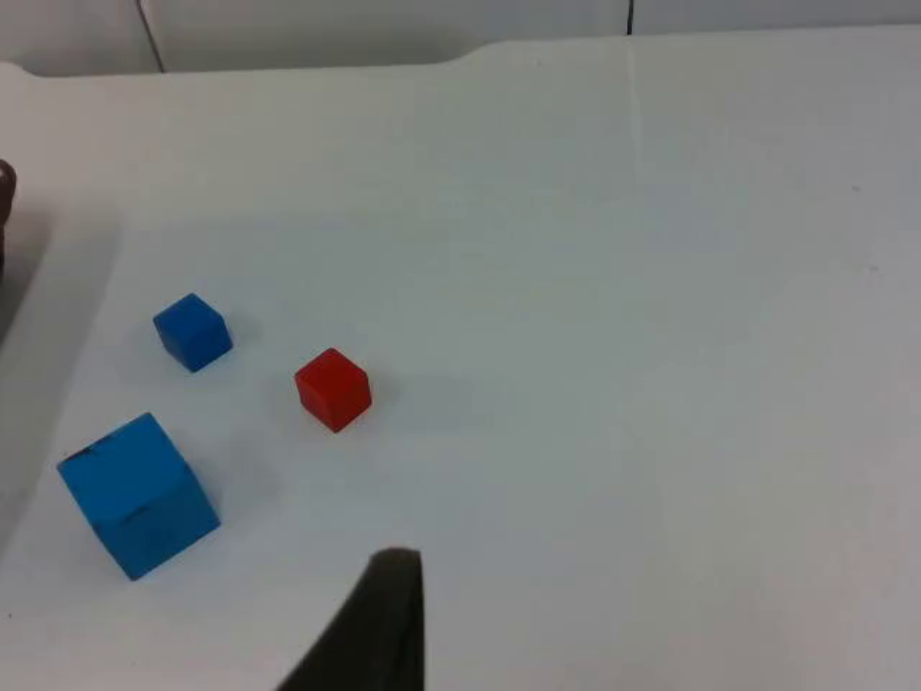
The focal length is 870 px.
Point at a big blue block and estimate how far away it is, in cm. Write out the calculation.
Pixel: (141, 500)
Opposite edges: (102, 437), (175, 553)
Size in the image = sqrt((175 - 102)^2 + (553 - 437)^2) = 137 px
True size ≈ 6.7 cm
Distance = focal length * true size / size in the image = 870 * 6.7 / 137 = 42.5 cm
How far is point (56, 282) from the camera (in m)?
0.579
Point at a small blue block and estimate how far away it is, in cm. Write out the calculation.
Pixel: (190, 327)
Opposite edges: (175, 304), (212, 361)
Size in the image = sqrt((212 - 175)^2 + (361 - 304)^2) = 68 px
True size ≈ 3.9 cm
Distance = focal length * true size / size in the image = 870 * 3.9 / 68 = 49.9 cm
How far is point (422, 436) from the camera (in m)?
0.478
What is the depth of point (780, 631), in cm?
39.4
